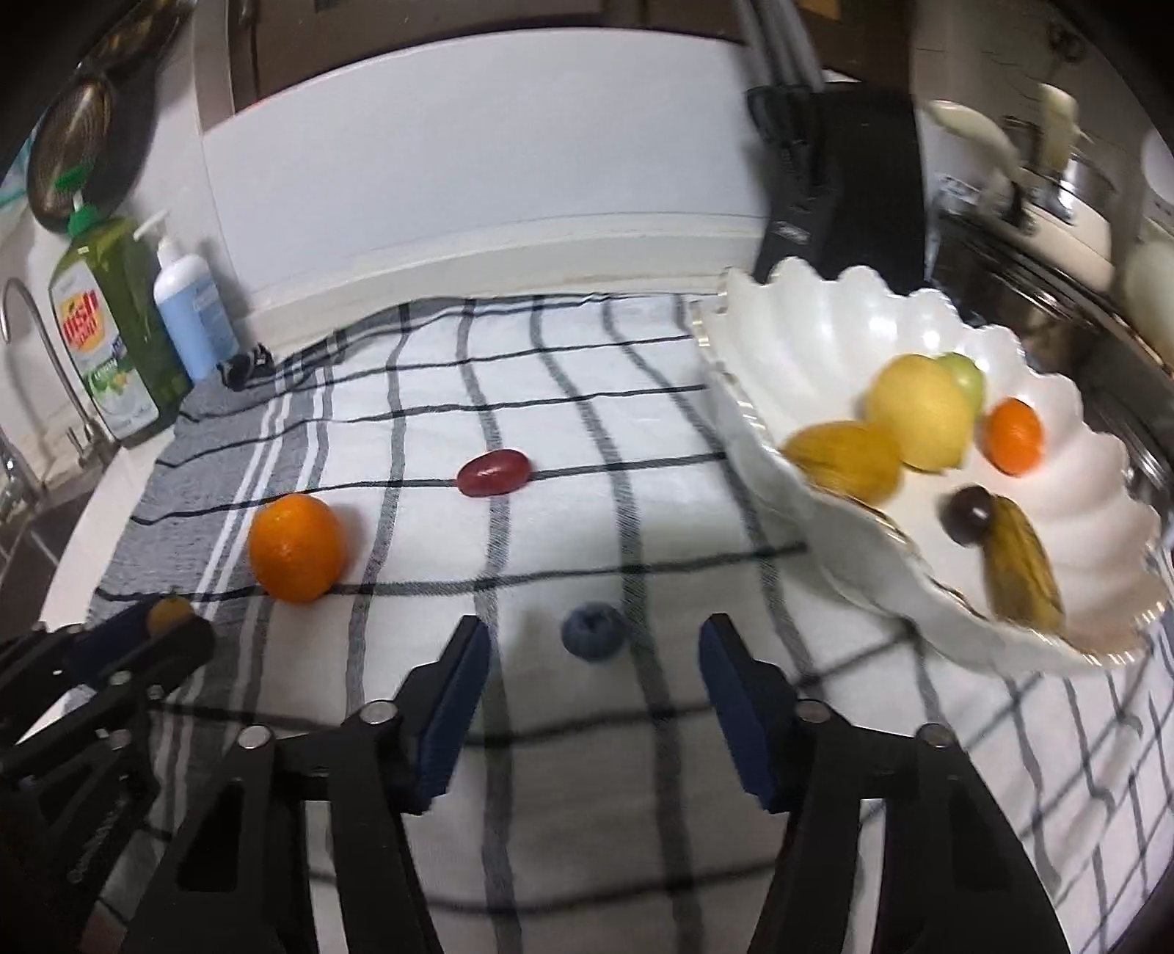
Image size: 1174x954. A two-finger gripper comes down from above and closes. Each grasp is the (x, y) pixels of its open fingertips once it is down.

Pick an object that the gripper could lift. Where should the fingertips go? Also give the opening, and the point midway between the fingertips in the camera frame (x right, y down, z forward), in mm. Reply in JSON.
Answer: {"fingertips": [[533, 641], [652, 633]], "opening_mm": 42, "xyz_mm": [0, 47, 153]}

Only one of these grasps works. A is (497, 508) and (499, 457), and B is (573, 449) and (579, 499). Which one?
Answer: A

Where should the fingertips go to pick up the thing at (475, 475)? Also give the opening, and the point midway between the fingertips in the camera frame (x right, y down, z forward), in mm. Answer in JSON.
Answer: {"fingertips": [[482, 449], [505, 520]], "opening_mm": 50, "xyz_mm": [-46, -10, 205]}

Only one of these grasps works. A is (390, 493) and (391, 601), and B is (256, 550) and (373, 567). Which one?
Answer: B

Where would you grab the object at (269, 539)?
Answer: [[256, 613], [361, 514]]

